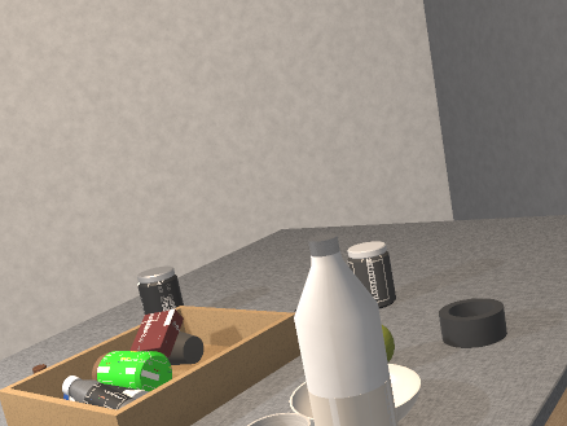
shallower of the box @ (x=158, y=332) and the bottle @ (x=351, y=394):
The bottle
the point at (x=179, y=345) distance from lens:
1.34 m
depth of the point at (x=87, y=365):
1.33 m
